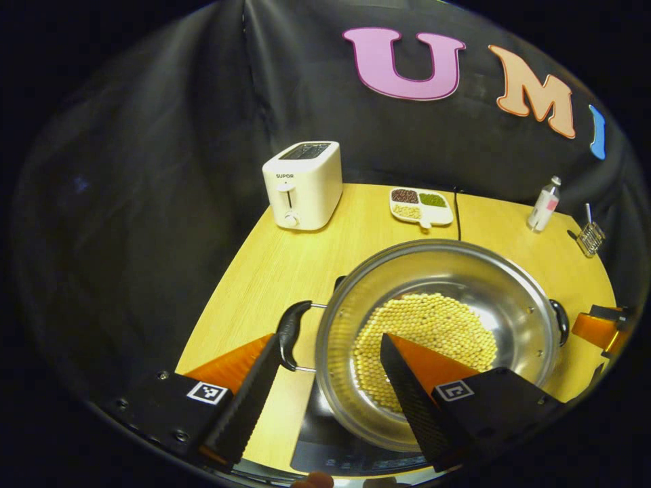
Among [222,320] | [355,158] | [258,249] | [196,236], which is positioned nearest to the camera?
[222,320]

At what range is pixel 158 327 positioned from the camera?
0.948ft

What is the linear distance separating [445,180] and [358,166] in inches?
10.84

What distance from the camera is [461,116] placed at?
38.9 centimetres

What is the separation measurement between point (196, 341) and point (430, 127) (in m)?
0.749

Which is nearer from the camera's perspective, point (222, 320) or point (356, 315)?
point (356, 315)

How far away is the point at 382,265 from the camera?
223 millimetres

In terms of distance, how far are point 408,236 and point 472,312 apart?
24.4cm

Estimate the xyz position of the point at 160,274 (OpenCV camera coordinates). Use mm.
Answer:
(-290, 60, 297)

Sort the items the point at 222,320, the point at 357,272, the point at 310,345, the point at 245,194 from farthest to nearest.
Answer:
the point at 245,194 → the point at 222,320 → the point at 310,345 → the point at 357,272

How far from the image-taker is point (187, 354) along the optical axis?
0.839ft

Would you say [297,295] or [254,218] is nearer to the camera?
[297,295]

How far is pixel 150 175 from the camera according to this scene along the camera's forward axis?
250mm

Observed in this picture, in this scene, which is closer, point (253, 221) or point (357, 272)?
point (357, 272)

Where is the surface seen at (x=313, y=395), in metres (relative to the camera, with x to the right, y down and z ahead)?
(-0.016, 0.215, 0.209)

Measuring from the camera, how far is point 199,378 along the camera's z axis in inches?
2.78

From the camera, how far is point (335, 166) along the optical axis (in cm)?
46.2

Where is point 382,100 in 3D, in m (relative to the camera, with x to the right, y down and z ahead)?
(0.146, -0.427, 0.437)

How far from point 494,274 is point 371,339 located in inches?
6.91

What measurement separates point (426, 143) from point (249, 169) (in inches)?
19.39

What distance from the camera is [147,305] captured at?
270mm

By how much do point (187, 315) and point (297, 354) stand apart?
0.257 metres

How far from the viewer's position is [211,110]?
0.335 m
